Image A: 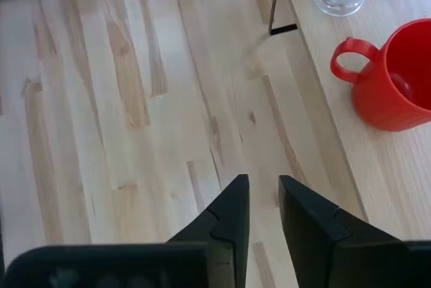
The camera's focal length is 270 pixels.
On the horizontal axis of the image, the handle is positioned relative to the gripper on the right.
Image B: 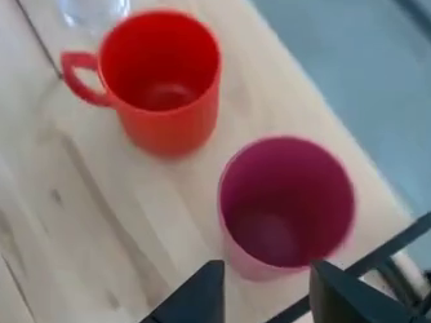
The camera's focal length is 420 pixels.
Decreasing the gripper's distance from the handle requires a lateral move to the left.
